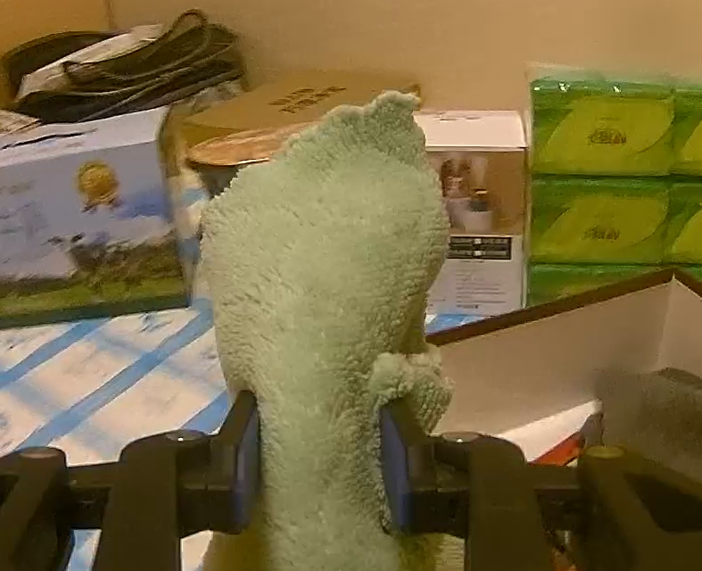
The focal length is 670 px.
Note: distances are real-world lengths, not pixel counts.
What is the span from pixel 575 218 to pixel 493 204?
0.08 m

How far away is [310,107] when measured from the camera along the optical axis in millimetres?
1144

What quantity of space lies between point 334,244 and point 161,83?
1.19 meters

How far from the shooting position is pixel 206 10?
4.755ft

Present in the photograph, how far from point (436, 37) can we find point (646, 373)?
2.947ft

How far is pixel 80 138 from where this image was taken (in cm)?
67.0

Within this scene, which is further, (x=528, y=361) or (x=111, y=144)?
(x=111, y=144)

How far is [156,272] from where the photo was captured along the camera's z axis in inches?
28.29

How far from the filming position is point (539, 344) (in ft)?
1.62

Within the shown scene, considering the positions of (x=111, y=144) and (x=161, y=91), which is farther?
(x=161, y=91)

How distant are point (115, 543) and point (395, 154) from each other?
0.410 ft

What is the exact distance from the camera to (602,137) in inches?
21.53

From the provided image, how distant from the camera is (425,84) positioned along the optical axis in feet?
4.16

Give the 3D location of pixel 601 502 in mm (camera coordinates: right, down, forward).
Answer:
(35, 31, 85)

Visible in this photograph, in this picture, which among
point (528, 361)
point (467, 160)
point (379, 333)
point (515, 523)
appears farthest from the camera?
point (467, 160)

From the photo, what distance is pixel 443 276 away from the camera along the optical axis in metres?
0.67

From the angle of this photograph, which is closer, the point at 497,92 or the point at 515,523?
the point at 515,523

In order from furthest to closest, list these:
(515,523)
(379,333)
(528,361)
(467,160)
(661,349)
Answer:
(467,160)
(661,349)
(528,361)
(379,333)
(515,523)

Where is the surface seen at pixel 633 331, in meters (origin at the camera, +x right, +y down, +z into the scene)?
(0.238, 0.041, 0.524)

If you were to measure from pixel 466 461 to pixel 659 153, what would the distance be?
0.53 m

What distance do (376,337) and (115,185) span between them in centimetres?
58.7

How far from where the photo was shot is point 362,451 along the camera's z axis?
0.13 meters

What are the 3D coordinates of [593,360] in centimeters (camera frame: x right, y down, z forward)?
(20.1, 6.4, 52.3)
